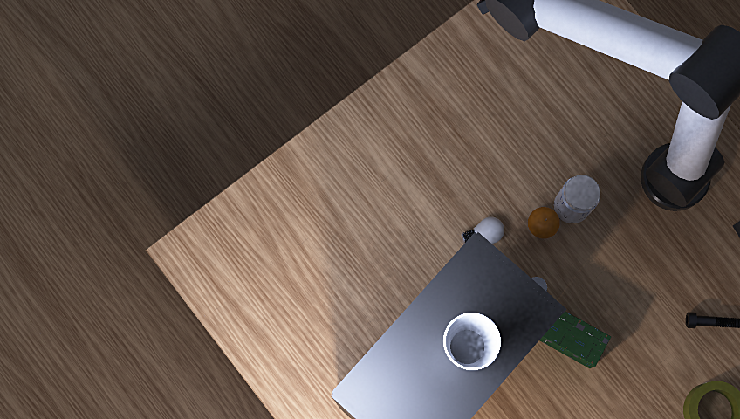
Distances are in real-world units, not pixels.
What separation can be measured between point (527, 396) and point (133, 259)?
126.1 cm

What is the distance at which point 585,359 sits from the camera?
94.57 inches

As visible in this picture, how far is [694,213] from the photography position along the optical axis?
8.280 ft

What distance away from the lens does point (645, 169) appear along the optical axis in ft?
8.223

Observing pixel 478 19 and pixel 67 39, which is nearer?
pixel 478 19

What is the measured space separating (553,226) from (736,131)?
0.425 meters

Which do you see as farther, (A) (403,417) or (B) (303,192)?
(B) (303,192)

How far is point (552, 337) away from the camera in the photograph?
2.410m

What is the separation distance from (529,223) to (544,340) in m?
0.227

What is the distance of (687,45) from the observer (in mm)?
2010

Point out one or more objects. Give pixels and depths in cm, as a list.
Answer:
- cup (471, 341): 195.4 cm
- bolt (710, 321): 245.9 cm

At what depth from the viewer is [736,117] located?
337.2 centimetres

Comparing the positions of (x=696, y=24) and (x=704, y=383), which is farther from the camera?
(x=696, y=24)

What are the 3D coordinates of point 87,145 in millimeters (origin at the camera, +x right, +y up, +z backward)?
(-733, 167, -3366)

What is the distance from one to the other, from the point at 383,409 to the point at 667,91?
1.004m

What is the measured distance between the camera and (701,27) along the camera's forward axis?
3.419m

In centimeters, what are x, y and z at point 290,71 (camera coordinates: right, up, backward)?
(-21.0, 36.3, -340.1)

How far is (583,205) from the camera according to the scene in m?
2.390
